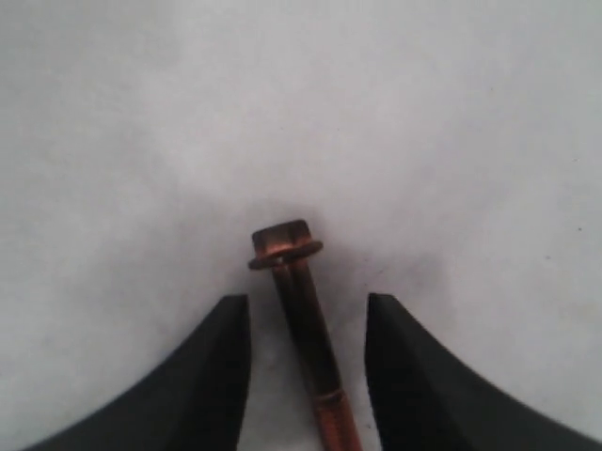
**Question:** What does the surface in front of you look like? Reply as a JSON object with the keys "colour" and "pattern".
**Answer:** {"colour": "light grey", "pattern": "mostly plain, faintly mottled"}

**Question:** In this picture, how far from the camera is the surface at column 398, row 389? (in centimetres) Leave out the unit.
**Answer:** 8.8

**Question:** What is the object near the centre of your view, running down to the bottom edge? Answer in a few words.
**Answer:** A copper-coloured flanged bolt

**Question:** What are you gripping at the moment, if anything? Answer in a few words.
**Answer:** Nothing

**Question:** the surface at column 67, row 294 further from lens than the surface at column 571, row 251
**Answer:** no

**Question:** Depth reading at the copper-coloured hex-head bolt @ column 303, row 339? (in centimetres) Leave out the unit.
**Answer:** 11.5

